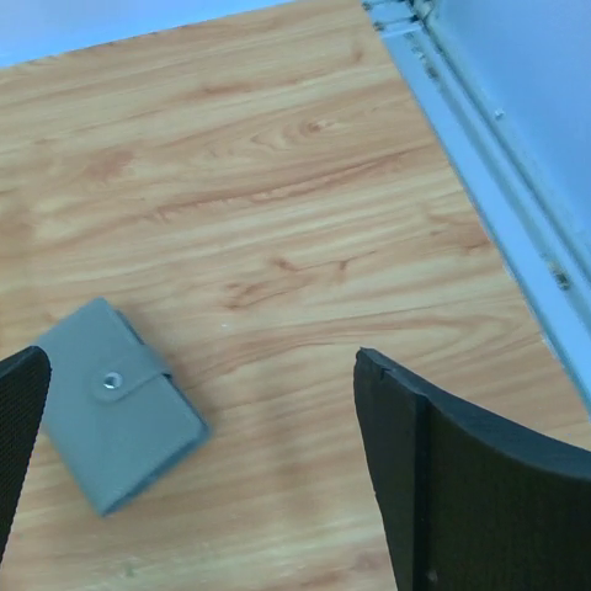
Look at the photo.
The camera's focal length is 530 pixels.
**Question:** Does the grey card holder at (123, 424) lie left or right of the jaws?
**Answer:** left

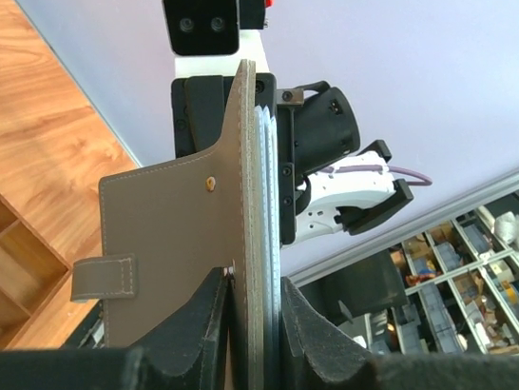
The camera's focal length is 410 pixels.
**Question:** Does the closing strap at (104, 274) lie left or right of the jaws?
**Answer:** left

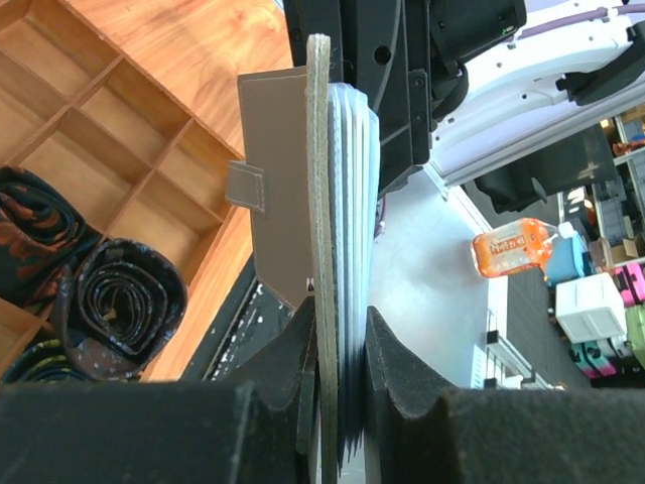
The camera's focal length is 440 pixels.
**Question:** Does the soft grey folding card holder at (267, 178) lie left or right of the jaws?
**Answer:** left

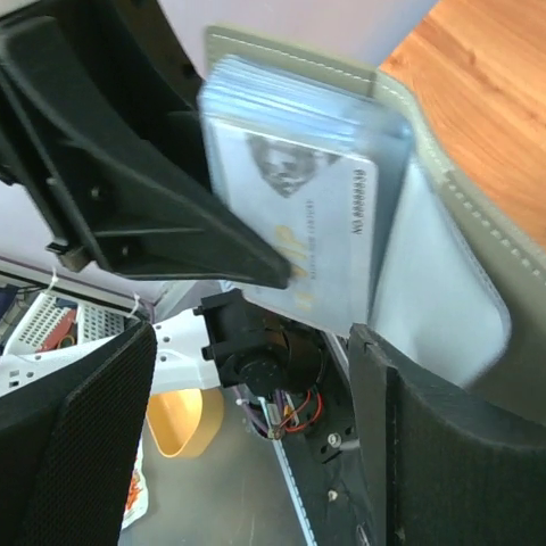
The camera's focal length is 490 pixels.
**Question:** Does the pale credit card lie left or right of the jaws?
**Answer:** right

